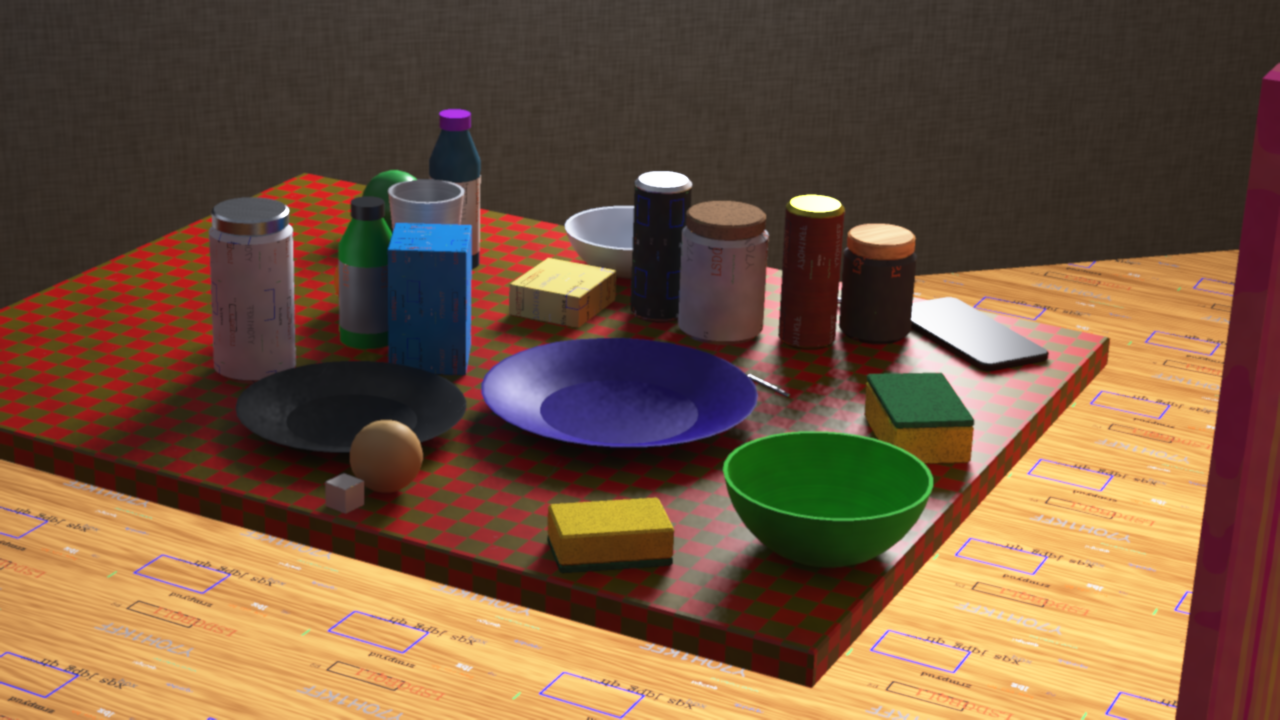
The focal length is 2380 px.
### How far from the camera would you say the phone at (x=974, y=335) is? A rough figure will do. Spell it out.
Two hundred twenty-one centimetres

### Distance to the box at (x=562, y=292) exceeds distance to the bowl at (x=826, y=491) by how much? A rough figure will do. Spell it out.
Thirty-five centimetres

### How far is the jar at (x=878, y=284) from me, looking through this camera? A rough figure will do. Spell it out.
Two hundred seventeen centimetres

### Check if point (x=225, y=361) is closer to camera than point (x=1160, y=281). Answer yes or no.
Yes

